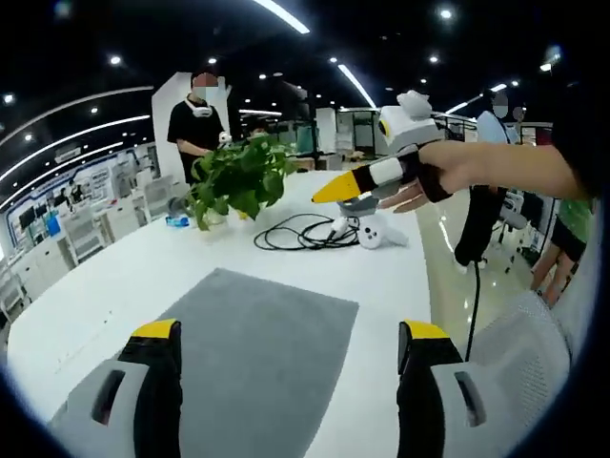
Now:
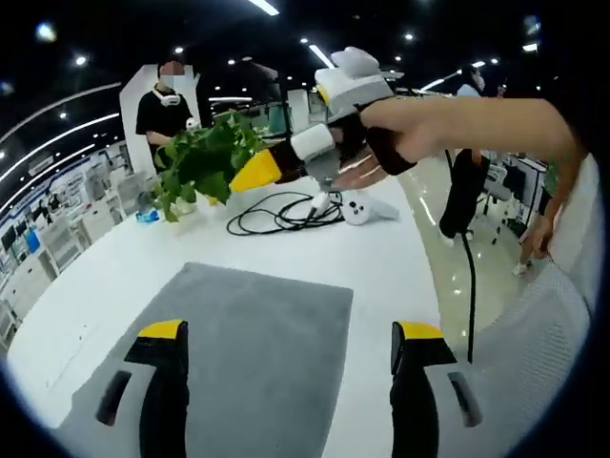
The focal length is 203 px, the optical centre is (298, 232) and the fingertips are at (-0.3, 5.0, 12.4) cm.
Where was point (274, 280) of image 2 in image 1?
[293, 290]
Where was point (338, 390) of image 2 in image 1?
[333, 390]
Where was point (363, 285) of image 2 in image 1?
[369, 301]
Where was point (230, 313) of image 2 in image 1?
[249, 315]
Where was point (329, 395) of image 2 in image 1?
[324, 394]
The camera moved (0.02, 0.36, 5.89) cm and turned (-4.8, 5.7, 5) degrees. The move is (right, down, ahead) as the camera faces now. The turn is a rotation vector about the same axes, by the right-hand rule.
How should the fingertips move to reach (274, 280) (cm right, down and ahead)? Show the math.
In image 1: (293, 290)
Lens distortion: small
With the camera's turn undone = (293, 290) rotated by (4.8, -5.7, -5) degrees = (277, 273)
Disparity in y = 273 - 280 = -7 px, too small to triangulate
Depth ≈ 32.9 cm
Right of the camera = (x - centre x) · depth / focal length = (274 - 298) · 32.9 / 203 = -3.9 cm
Down from the camera = (y - centre y) · depth / focal length = (280 - 232) · 32.9 / 203 = 7.8 cm
Offset = (right, down, depth) - fingertips = (-3.9, 7.8, 32.9) - (-0.3, 5.0, 12.4) = (-3.6, 2.8, 20.5) cm
Between the fingers? no
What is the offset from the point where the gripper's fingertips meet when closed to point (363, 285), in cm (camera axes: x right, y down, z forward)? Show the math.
In image 1: (369, 301)
Lens distortion: too large to triangulate
Depth ≈ 29.5 cm
Right of the camera ≈ 10.0 cm
Down from the camera ≈ 8.3 cm
Offset = (right, down, depth) - fingertips = (10.0, 8.3, 29.5) - (-0.3, 5.0, 12.4) = (10.3, 3.3, 17.1) cm
Between the fingers? no
